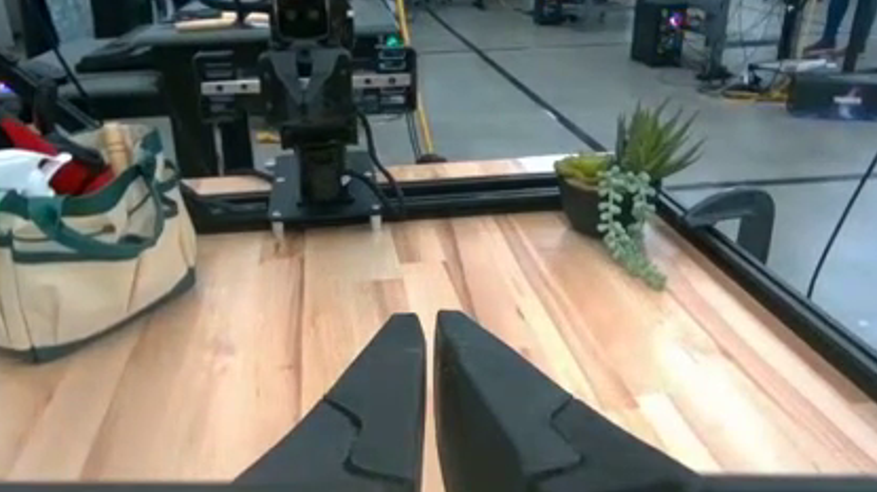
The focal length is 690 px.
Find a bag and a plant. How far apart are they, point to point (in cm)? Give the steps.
Bag: at (85, 258), depth ~ 51.0 cm
Plant: at (654, 153), depth ~ 66.7 cm
Offset in the image plane ~ 50.0 cm
Depth offset = 66.7 - 51.0 = 15.7 cm
Total distance = sqrt(offset in the image plane**2 + depth offset**2) = sqrt(50.0**2 + 15.7**2) = 52.4 cm
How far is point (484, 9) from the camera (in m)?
6.95
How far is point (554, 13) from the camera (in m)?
6.62
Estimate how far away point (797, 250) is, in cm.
247.2
